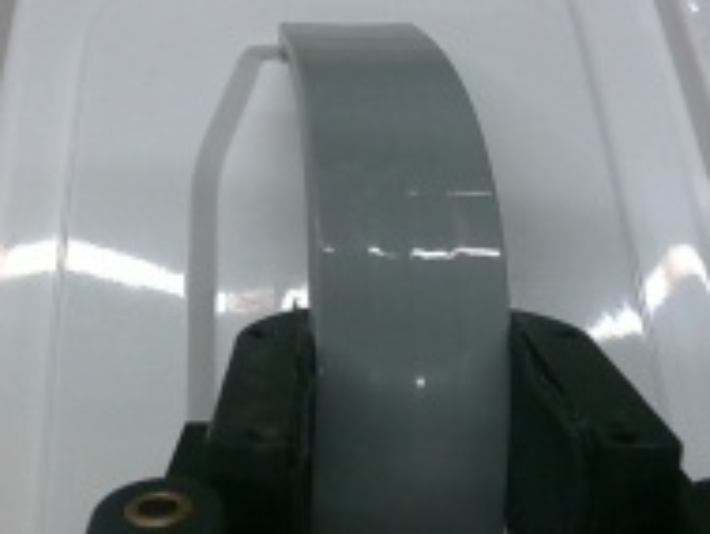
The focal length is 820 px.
Q1. Could you estimate how far the spot at pixel (208, 167) is from the camera, in centimetres? Round it. Leave out the unit.
A1. 16

Q2. Which is nearest the camera out of the spot at pixel (437, 517) and the spot at pixel (137, 298)?
A2. spot at pixel (437, 517)

Q3. Give the depth of the spot at pixel (246, 479) relative to the camera. Use centimetres. Round it. Leave out the unit.
A3. 7

Q4. Find the distance between the spot at pixel (445, 498) and the camera. Use centimetres. Round it. Leave out the unit.
A4. 9

